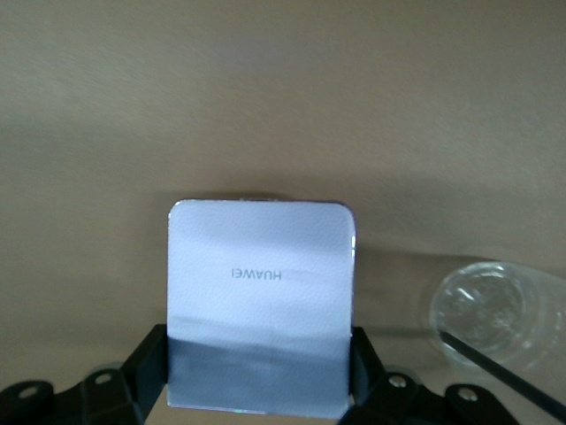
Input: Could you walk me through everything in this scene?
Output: A white, square-looking item with rounded corners and upside-down HUAWEI lettering sits between two black gripper fingers. To the right is a clear, round cup-like container, with a thin dark rod in front of it. The surface behind them is plain beige.
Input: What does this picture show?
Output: It shows a black gripper at a white HUAWEI-branded item, with a clear cup-like container off to the right on a beige surface.
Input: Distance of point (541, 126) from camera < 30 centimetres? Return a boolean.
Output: true
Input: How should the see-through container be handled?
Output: Hold it gently so it doesn't get crushed or cracked.
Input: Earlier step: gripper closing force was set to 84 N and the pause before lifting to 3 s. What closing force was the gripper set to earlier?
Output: 84 N
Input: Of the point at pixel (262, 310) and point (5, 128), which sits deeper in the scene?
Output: point (5, 128)
